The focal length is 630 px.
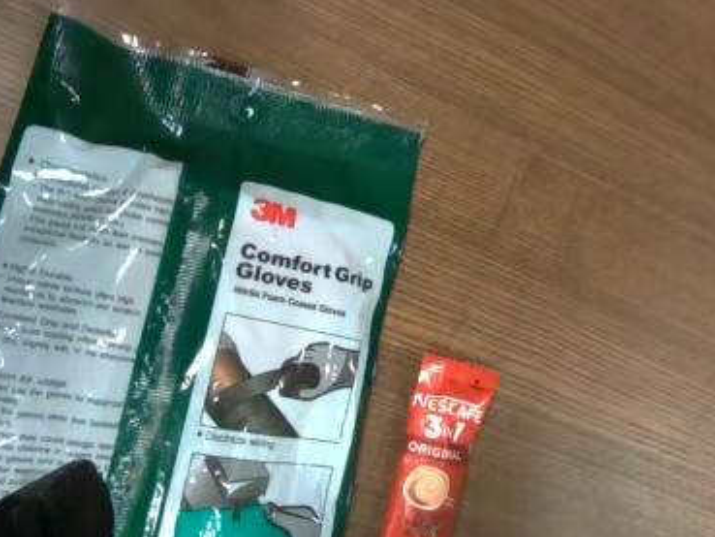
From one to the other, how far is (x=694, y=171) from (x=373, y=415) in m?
0.193

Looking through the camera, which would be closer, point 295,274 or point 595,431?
point 295,274

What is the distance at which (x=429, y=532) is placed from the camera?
23.7 centimetres

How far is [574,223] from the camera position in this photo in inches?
10.66

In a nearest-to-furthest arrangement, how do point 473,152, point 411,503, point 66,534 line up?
point 66,534 → point 411,503 → point 473,152

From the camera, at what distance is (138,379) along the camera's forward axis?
0.216 meters

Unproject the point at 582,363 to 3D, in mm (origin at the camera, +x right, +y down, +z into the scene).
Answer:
(99, 42, 267)

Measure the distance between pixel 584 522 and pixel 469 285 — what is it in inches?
4.57

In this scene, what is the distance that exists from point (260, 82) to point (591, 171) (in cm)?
14.7

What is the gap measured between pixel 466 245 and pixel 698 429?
145mm

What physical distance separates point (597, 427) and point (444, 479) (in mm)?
78

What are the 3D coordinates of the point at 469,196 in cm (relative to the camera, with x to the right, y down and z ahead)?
(4.8, -3.0, 26.1)

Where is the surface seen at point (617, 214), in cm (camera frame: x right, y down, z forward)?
(11.9, -2.5, 27.6)

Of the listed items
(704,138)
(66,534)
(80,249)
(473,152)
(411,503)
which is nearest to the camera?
(66,534)

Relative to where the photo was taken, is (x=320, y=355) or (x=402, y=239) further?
(x=402, y=239)

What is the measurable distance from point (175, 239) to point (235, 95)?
0.193 ft

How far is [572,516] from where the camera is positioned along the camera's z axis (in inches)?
10.31

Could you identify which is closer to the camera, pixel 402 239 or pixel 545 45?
pixel 402 239

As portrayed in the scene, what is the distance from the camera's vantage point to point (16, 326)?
21.1cm

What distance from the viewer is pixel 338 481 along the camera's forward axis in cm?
23.4

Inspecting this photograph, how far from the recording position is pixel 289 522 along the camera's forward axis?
0.226 metres

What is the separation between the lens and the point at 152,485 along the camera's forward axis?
214 mm

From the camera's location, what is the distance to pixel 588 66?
0.277 meters
